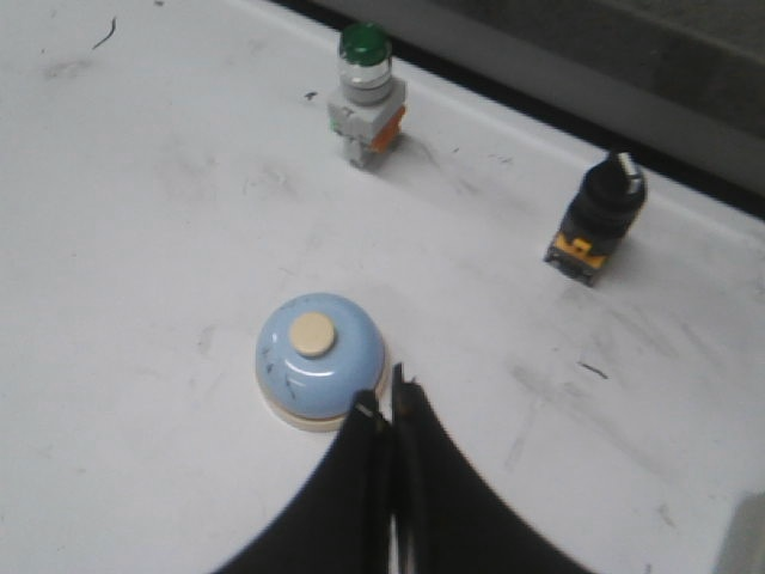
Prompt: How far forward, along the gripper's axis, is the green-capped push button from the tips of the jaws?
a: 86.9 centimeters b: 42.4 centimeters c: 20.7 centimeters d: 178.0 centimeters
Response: c

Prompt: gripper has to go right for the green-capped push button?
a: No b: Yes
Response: a

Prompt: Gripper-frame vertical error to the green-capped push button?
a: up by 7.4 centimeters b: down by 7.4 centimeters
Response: a

